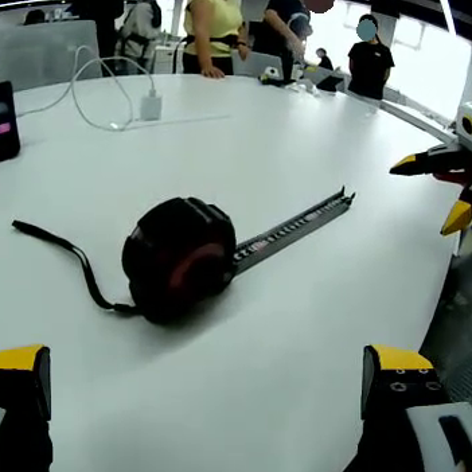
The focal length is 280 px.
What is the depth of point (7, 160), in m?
0.376
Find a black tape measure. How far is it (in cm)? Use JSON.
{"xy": [184, 254], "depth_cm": 17.6}
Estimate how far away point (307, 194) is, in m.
0.417
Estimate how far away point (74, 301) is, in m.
0.211
